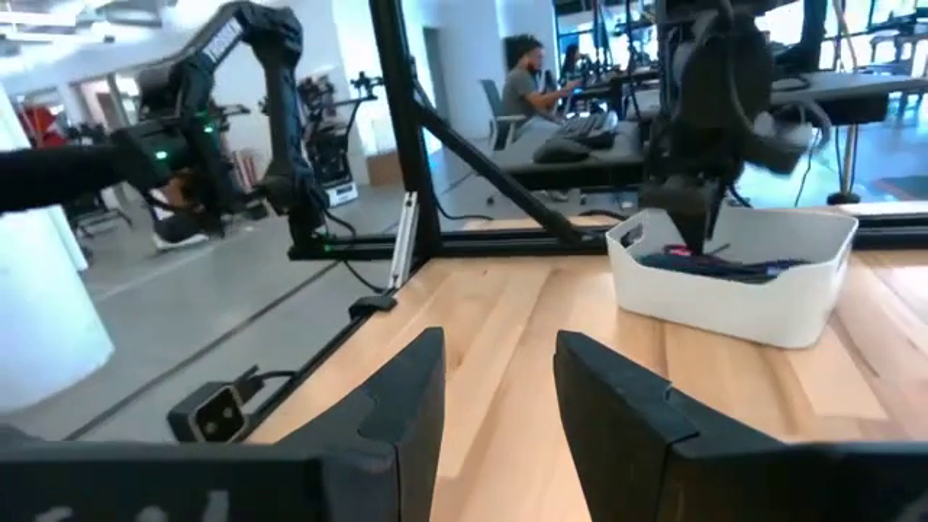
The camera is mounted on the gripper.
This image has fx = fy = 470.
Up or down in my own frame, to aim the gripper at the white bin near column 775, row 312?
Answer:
down
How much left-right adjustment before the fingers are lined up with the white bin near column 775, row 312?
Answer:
right: 24.8 cm
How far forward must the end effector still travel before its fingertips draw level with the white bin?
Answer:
approximately 25.1 cm
